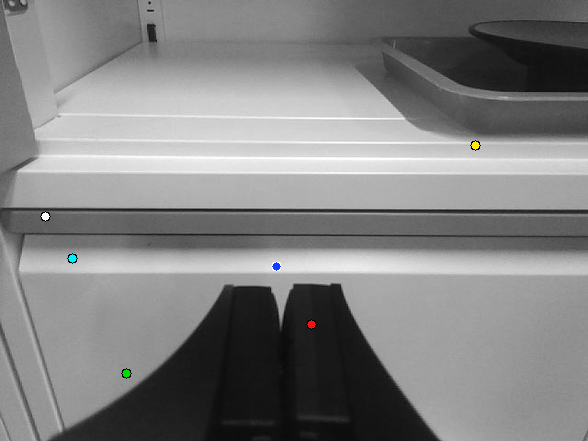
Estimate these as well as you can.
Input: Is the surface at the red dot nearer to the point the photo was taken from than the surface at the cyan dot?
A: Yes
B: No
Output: A
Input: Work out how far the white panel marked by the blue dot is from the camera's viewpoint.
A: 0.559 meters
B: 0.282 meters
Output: B
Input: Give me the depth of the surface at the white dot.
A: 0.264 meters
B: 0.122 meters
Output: A
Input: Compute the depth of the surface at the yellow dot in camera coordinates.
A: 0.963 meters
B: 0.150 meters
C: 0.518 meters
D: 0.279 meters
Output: D
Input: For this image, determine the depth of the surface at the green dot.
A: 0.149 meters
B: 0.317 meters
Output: B
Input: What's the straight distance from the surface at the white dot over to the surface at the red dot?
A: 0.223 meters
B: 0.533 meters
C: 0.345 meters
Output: A
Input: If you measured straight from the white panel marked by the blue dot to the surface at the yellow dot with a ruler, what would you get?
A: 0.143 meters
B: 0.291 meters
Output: A
